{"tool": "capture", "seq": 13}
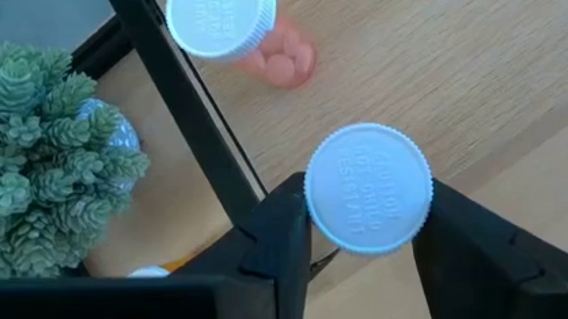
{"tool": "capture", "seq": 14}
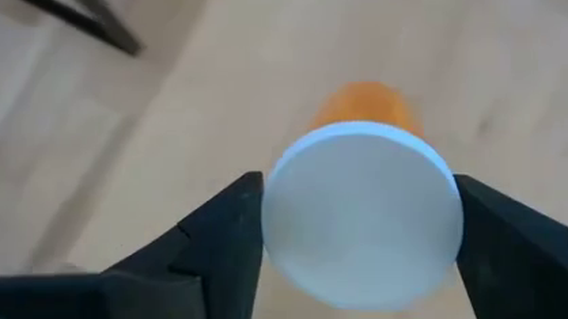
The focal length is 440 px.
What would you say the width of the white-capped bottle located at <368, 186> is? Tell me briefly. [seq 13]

Close to 0.026 m.

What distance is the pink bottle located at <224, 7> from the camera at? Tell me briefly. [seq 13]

0.111 m from the camera.

